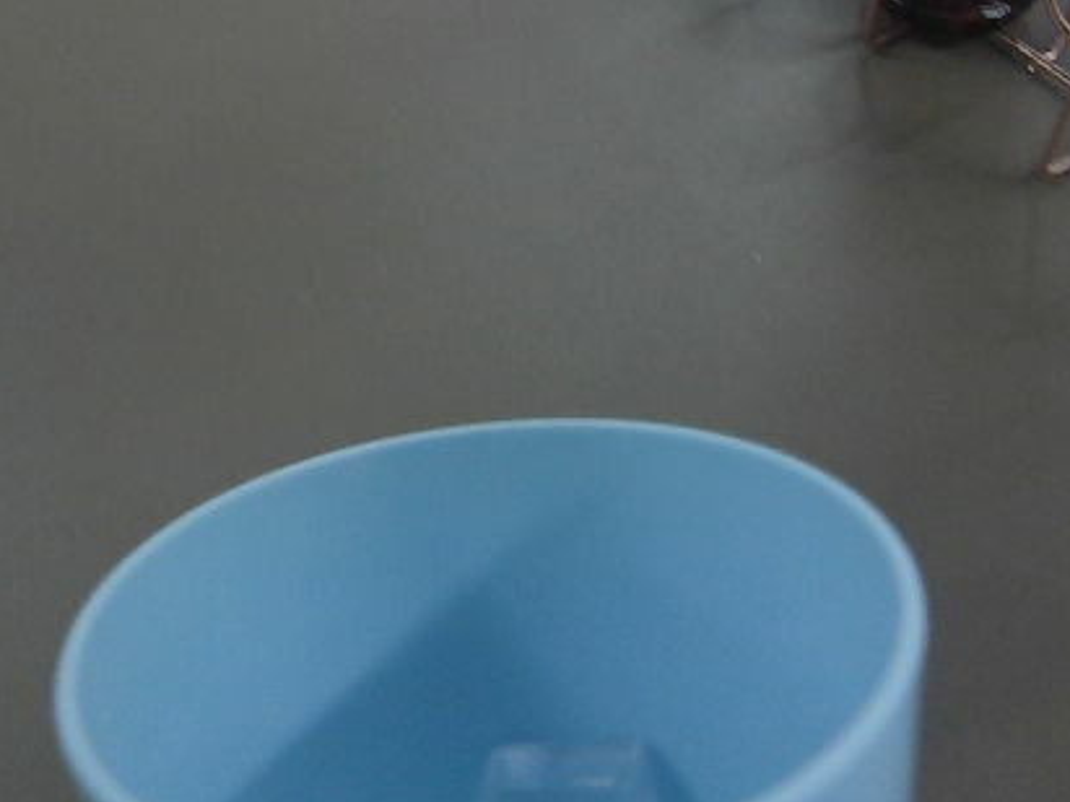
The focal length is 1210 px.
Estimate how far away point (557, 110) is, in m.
0.47
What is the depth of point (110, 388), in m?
0.41
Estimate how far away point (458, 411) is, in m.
0.39
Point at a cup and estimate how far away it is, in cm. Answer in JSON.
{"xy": [588, 613], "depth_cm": 18.5}
